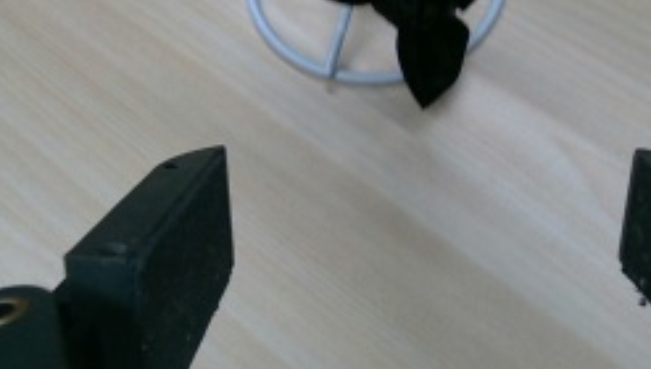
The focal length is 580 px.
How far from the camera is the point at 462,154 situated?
25.9 centimetres

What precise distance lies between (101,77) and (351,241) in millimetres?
154

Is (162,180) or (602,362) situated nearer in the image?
(162,180)

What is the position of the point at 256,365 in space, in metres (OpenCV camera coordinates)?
(-0.027, 0.073, 0.242)

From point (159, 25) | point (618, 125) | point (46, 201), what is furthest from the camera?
point (159, 25)

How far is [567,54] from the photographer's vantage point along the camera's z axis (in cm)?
26.8

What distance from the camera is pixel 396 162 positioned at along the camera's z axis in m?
0.262

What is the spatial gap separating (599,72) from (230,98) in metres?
0.180

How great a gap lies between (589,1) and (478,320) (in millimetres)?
170

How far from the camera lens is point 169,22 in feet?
0.996

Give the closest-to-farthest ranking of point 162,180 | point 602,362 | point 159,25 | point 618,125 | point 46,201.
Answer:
point 162,180 < point 602,362 < point 618,125 < point 46,201 < point 159,25

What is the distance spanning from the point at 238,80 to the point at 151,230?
0.221 m

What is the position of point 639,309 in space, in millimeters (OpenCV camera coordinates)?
(129, 52, 228)

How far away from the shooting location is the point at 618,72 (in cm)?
26.2

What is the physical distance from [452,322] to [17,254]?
0.195m

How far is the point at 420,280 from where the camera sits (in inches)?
9.60

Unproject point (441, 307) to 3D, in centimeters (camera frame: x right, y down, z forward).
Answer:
(4.9, 5.1, 23.9)

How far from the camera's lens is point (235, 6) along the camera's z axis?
0.990ft

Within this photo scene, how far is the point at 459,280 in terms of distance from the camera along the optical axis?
0.242 meters

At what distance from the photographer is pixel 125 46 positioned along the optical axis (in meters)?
0.302

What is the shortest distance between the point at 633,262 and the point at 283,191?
18.7cm

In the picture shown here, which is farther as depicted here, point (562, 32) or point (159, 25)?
point (159, 25)

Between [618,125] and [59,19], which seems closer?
[618,125]
